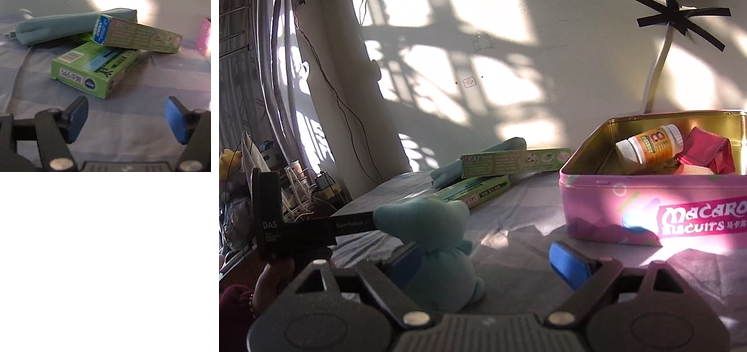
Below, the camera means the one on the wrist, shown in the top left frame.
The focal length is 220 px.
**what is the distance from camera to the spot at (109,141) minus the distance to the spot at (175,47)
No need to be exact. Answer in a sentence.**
That's about -20 centimeters.

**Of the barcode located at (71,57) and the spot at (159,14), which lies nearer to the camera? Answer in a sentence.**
The closer one is the barcode located at (71,57).

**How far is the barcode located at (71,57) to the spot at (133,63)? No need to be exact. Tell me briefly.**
Straight line: 10 centimeters.

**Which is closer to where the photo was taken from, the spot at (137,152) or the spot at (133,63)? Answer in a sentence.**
It looks like the spot at (137,152) is nearer.

